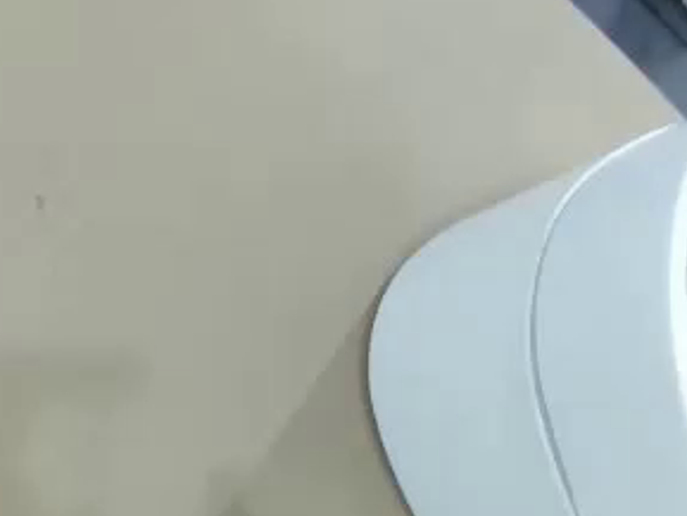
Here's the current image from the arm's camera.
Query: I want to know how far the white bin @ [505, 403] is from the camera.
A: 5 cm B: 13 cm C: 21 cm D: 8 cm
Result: C: 21 cm
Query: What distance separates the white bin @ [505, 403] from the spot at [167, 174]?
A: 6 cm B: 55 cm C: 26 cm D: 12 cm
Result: D: 12 cm
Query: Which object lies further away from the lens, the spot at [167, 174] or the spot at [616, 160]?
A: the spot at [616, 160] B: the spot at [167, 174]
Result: B: the spot at [167, 174]
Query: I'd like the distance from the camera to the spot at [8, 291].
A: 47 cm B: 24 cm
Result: B: 24 cm
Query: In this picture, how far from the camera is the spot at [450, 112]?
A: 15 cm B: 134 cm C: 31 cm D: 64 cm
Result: C: 31 cm
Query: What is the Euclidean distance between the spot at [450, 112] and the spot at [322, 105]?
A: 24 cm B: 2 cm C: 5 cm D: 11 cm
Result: C: 5 cm
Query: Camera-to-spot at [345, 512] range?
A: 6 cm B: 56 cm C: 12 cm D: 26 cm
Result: D: 26 cm
